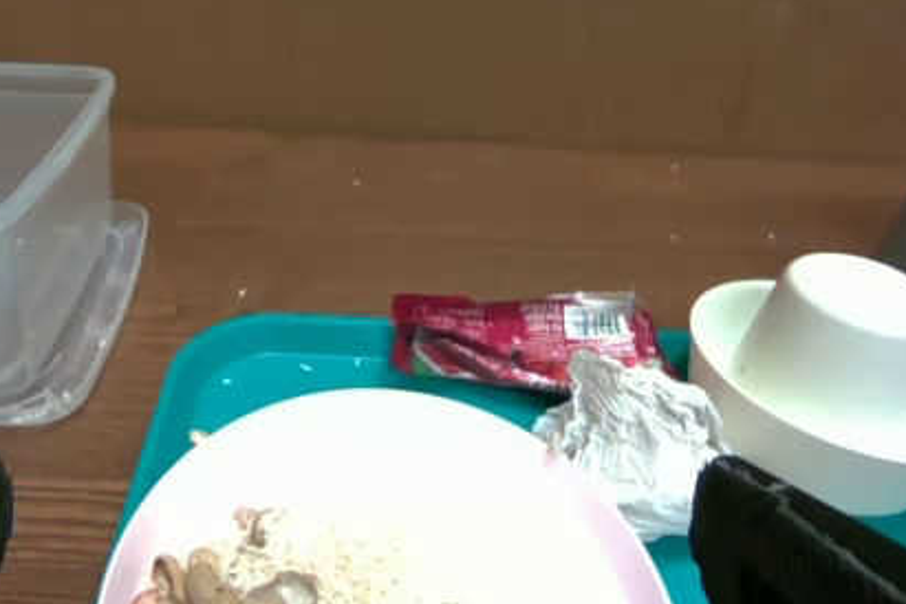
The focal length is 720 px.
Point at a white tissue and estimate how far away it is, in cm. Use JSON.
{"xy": [633, 428], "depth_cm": 28.1}
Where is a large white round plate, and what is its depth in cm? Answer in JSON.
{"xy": [404, 457], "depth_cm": 29.3}
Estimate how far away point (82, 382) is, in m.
0.336
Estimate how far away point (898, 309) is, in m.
0.278
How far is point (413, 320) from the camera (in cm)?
34.5
